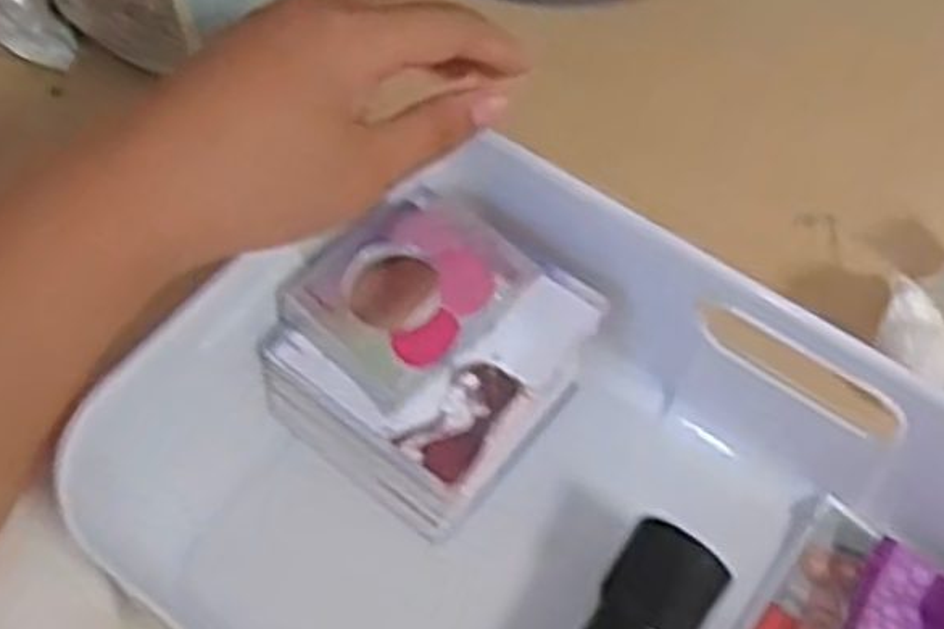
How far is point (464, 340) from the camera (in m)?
0.365
